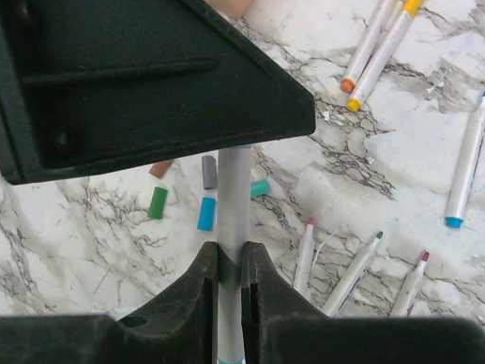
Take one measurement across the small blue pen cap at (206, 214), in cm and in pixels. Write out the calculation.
Real size ≈ 3.0 cm
Edges: (204, 230), (209, 197)
Size in the image = sqrt((209 - 204)^2 + (230 - 197)^2) = 33 px
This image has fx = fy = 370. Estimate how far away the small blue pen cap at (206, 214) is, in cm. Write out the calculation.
Depth = focal length * real size / size in the image = 370 * 3.0 / 33 = 33.6 cm
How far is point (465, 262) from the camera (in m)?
0.281
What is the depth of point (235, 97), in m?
0.109
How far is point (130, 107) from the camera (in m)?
0.103
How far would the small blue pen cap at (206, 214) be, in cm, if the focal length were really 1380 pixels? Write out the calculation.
Depth = focal length * real size / size in the image = 1380 * 3.0 / 33 = 125.5 cm
